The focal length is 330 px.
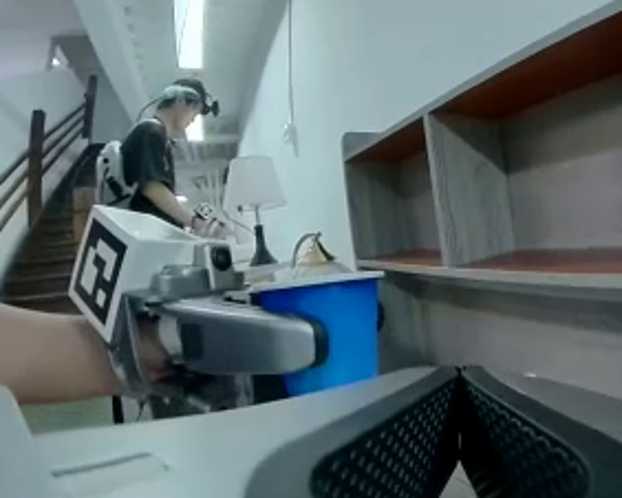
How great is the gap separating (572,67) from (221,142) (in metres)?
4.675

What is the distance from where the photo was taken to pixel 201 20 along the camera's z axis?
1.993 m

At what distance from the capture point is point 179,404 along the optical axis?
216mm

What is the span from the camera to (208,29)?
265.2 centimetres

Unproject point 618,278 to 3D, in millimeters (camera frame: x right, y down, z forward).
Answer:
(222, 30, 176)

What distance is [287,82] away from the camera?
5.681 ft

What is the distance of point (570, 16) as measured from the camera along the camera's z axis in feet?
0.878

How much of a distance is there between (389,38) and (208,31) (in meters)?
2.586

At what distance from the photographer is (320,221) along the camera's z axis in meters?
1.389

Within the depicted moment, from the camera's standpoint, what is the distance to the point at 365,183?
0.687 metres

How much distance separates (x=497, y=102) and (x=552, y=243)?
20.6 centimetres

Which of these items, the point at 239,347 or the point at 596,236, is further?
the point at 596,236

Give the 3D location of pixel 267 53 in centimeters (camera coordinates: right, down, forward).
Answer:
(-38.8, -132.9, 225.9)

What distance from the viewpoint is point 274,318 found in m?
0.163

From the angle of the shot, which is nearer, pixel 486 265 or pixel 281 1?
pixel 486 265

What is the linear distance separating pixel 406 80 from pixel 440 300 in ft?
1.591

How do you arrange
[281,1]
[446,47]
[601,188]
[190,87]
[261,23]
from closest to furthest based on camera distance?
[601,188]
[446,47]
[190,87]
[281,1]
[261,23]

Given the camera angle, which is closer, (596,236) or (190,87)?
(596,236)

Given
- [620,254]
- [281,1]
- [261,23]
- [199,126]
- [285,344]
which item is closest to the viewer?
[285,344]

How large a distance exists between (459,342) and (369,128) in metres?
0.596

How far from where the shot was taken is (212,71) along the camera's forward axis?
335.9 centimetres

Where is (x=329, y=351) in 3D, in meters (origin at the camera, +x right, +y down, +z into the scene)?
(0.008, 0.053, 0.177)

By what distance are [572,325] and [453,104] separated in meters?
0.334
